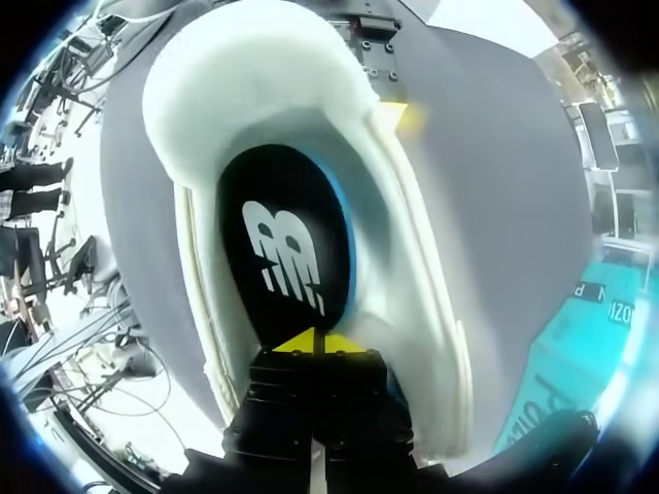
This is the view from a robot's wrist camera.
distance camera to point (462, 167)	0.123 m
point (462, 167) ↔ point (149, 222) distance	0.239 m
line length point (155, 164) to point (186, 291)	0.105 m
